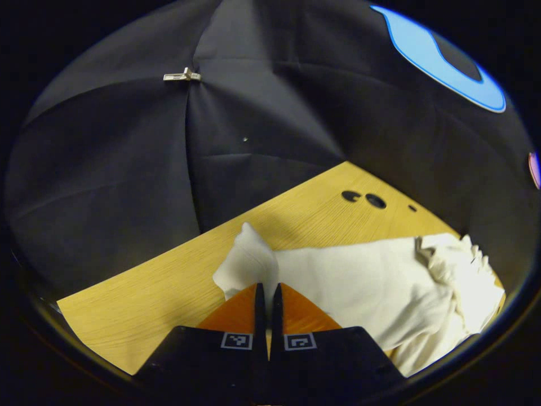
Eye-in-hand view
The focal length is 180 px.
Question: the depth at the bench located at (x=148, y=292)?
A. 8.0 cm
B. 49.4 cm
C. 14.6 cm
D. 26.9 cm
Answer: C. 14.6 cm

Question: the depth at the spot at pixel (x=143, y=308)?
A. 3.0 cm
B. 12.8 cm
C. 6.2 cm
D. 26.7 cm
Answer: B. 12.8 cm

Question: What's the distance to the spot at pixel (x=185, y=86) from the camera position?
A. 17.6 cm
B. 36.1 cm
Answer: B. 36.1 cm

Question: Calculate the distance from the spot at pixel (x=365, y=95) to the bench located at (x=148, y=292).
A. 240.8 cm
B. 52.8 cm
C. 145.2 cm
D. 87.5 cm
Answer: B. 52.8 cm

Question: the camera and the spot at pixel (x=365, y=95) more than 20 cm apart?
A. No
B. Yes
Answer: B. Yes

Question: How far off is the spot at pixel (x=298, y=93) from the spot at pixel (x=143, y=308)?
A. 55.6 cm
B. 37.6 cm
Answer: A. 55.6 cm

